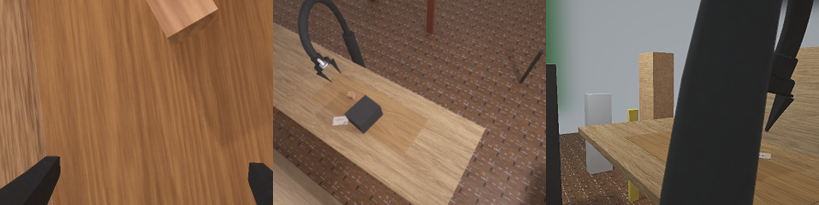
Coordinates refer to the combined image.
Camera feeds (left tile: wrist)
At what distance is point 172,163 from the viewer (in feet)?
0.851

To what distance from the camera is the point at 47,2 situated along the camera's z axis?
279 millimetres

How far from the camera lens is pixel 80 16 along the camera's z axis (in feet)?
0.896

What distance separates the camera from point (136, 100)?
10.41 inches

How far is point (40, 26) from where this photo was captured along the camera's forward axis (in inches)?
11.05

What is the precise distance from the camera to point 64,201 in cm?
27.8

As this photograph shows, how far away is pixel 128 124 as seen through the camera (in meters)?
0.266

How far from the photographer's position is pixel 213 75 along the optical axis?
251 millimetres

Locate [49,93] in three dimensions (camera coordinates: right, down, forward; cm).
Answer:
(-6.5, -0.7, 28.0)

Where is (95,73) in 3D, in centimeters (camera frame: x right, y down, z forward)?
(-3.0, -2.1, 27.1)
